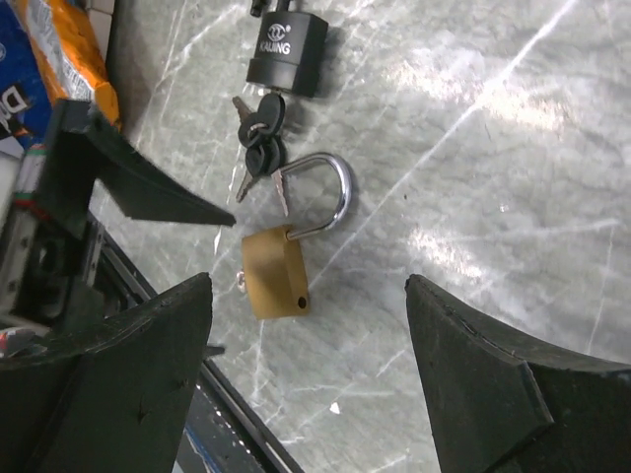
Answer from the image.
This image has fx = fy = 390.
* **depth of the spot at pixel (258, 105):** 10.9 in
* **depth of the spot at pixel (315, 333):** 11.3 in
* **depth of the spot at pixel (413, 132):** 8.7 in
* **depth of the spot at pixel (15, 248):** 6.7 in
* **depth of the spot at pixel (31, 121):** 20.2 in
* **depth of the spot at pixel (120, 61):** 18.2 in
